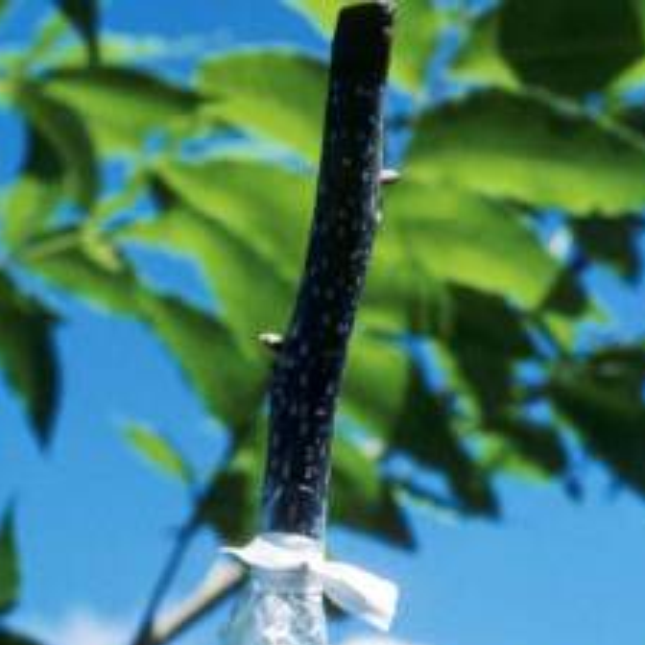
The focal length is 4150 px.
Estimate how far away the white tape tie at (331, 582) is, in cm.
70.9
